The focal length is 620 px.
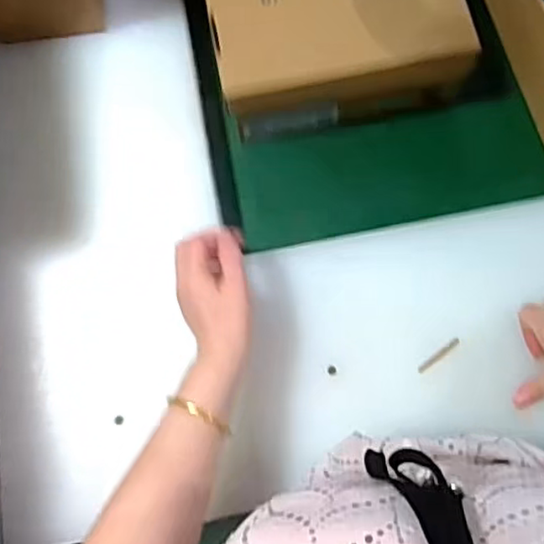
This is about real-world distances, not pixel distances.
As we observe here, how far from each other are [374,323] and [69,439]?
12.18 inches

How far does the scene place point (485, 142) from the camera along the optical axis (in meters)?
0.679

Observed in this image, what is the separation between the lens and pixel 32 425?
60.3 centimetres

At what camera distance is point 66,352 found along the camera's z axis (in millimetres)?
618

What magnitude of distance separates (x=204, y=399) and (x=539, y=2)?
48.5cm

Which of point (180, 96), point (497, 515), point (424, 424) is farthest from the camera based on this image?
point (180, 96)

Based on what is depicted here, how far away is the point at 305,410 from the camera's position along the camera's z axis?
23.49 inches

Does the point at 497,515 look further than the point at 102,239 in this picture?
No

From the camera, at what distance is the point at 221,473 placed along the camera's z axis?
594mm

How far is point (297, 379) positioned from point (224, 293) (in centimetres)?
12.6

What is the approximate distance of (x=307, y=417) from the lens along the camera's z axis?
59.5 centimetres

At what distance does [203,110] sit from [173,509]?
1.342 ft

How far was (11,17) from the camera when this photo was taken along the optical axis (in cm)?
59.3

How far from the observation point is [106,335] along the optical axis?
24.51 inches

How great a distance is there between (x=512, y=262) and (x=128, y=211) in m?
0.395

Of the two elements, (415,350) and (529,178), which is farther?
(529,178)

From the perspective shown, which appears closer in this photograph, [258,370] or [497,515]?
[497,515]

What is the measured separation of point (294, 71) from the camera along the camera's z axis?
58.3 cm

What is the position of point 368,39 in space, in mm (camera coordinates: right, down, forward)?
(93, -227, 586)

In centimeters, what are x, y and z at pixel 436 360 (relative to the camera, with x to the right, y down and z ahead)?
(15.5, 8.2, 60.4)

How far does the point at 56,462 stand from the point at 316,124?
432mm

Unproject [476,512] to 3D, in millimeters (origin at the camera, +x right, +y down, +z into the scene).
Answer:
(94, 110, 303)

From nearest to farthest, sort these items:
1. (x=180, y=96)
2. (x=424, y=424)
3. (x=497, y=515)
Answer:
(x=497, y=515), (x=424, y=424), (x=180, y=96)
